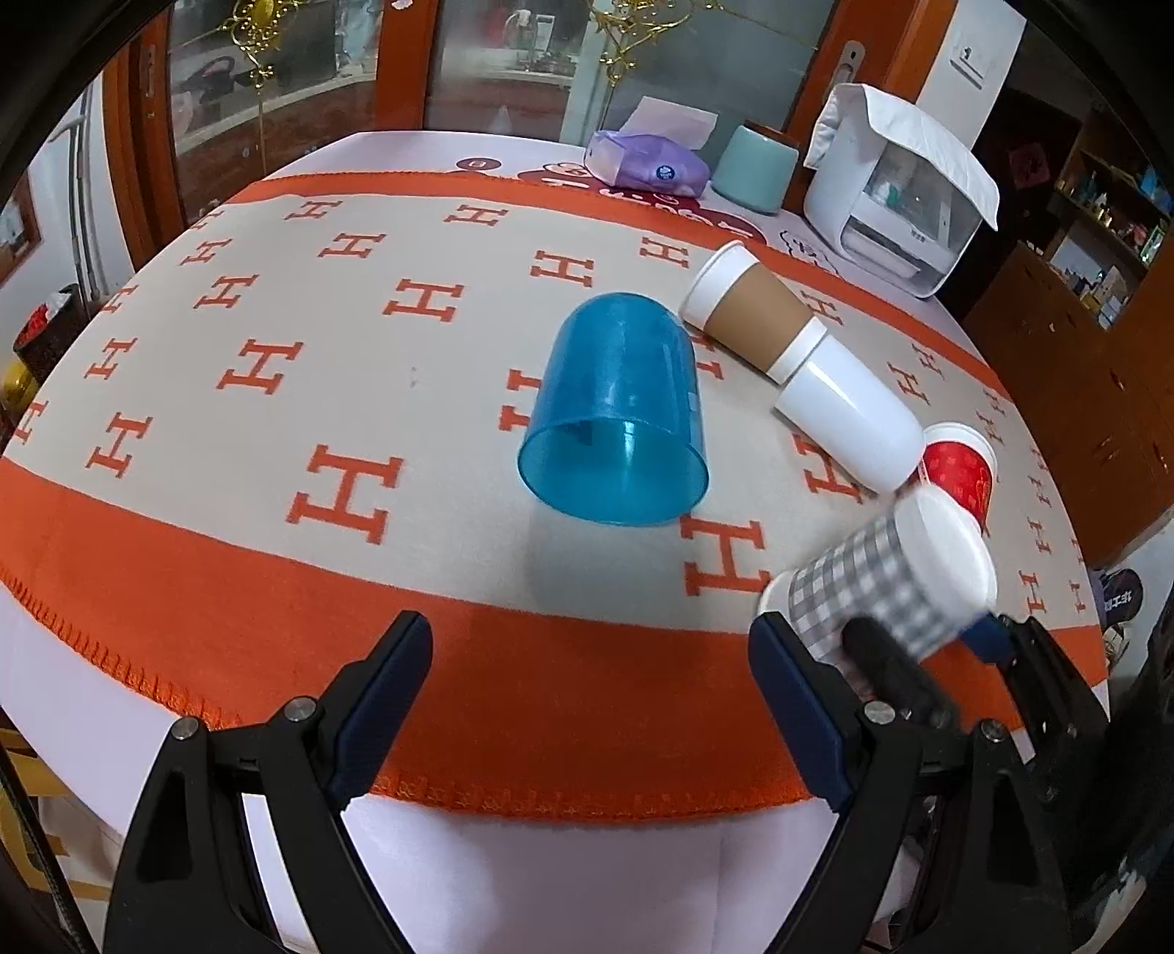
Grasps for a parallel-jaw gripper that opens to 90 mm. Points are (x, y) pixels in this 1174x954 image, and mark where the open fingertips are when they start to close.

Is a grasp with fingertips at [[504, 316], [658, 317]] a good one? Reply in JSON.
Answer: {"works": false, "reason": "misses"}

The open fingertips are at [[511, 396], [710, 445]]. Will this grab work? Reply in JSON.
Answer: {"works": true}

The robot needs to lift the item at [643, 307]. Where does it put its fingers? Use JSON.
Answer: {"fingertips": [[520, 374], [703, 417]]}

